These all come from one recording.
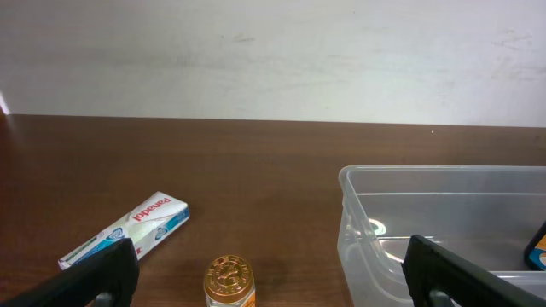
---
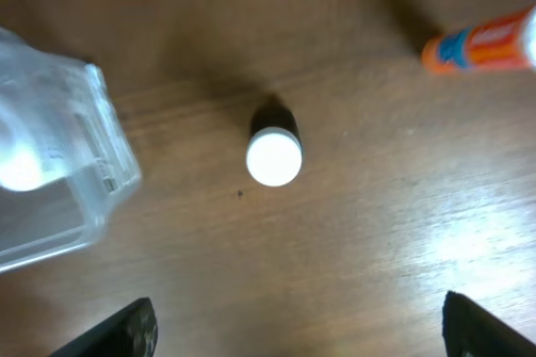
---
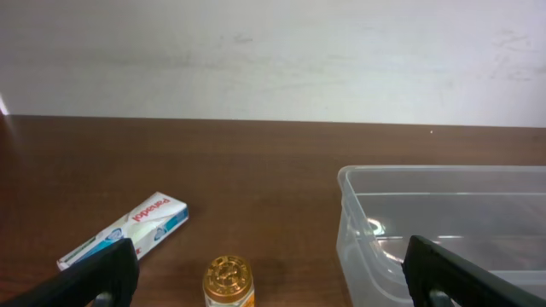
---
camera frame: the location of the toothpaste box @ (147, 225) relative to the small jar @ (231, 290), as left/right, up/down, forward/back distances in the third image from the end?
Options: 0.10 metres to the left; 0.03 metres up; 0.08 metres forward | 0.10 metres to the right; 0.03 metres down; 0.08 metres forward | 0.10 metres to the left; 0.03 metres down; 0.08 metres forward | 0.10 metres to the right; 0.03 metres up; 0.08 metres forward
0.10 metres to the left; 0.03 metres up; 0.08 metres forward
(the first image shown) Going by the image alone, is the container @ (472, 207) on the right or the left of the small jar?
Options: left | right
right
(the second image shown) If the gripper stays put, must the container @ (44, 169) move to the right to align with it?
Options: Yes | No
Yes
